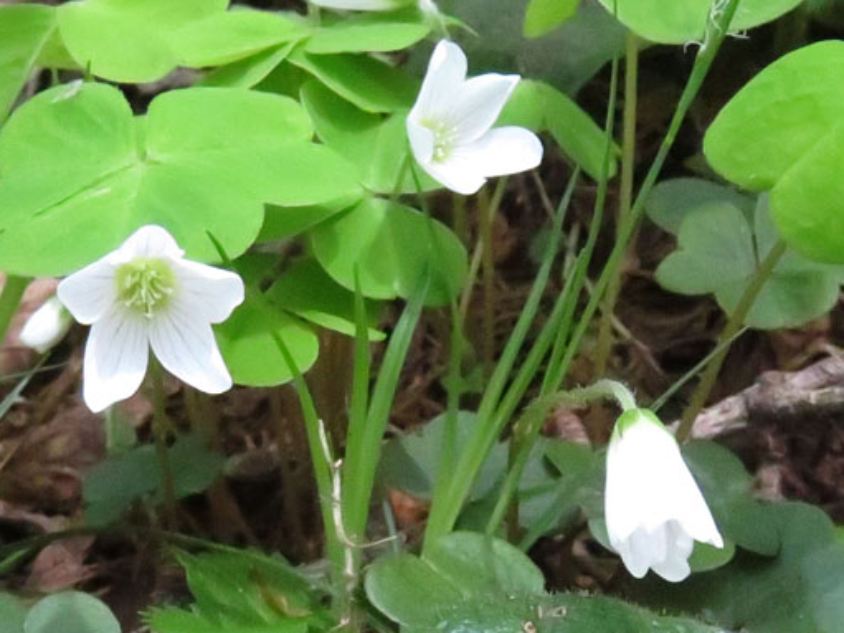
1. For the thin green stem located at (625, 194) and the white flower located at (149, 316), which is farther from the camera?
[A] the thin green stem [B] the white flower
A
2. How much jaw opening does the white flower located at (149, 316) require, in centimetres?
1.8 centimetres
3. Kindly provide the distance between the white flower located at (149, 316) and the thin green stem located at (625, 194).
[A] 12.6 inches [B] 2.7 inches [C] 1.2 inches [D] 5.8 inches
B
